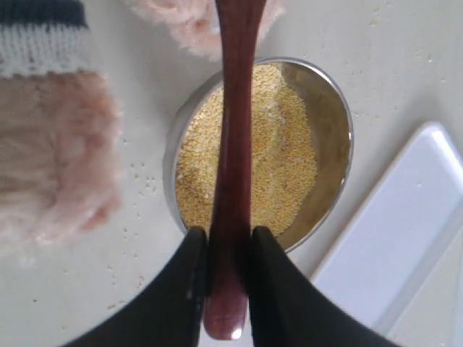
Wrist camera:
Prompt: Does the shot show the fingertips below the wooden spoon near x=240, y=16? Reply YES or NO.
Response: YES.

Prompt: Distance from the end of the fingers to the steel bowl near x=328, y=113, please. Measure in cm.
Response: 16.1 cm from the fingertips.

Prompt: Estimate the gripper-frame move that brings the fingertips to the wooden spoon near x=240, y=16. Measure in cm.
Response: It's 0.4 cm to the right, 7.4 cm up and 0.9 cm forward in the gripper's frame.

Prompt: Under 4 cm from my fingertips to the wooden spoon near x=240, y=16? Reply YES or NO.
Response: NO

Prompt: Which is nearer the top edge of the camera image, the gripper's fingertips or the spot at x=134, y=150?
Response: The spot at x=134, y=150 is closer to the top edge than the gripper's fingertips.

